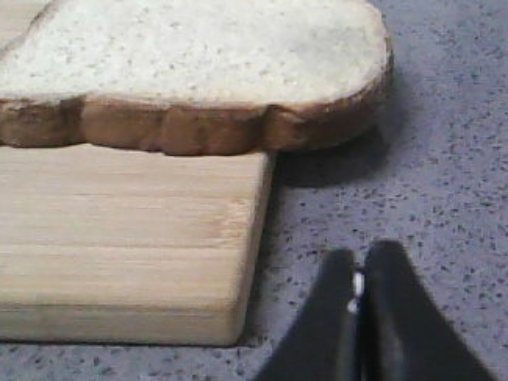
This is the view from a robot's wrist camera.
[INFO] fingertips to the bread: 17.1 centimeters
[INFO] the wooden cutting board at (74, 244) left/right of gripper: left
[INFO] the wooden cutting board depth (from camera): 21.1 centimeters
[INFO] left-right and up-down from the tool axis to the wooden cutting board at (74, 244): 8.1 centimeters left, 4.2 centimeters down
